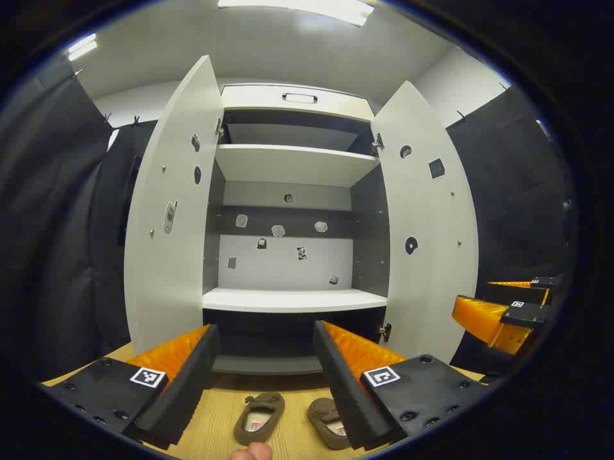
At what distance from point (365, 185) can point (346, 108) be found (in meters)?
0.358

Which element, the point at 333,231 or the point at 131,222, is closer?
the point at 131,222

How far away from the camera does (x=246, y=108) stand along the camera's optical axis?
23.16 inches

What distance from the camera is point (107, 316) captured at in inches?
26.87

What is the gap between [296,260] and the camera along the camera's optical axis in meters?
0.792

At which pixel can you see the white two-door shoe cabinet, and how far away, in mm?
(299, 167), 692 mm

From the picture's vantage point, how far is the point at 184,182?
1.106ft

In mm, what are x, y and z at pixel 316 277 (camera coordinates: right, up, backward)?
(44, -215, -801)

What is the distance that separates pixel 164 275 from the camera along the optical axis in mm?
263

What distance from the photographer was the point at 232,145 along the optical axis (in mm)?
542

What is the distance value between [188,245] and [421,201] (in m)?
0.530

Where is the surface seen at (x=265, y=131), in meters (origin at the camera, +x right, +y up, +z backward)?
(-0.148, 0.452, -0.728)

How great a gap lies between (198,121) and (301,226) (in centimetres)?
57.3

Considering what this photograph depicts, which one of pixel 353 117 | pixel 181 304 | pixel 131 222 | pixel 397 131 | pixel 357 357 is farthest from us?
pixel 353 117

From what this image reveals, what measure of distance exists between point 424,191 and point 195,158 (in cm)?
52.1

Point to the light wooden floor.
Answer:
(215, 428)

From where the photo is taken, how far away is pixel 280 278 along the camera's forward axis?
0.768 m

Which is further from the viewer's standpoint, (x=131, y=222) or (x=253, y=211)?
(x=253, y=211)

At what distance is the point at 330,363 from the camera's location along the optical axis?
100 mm
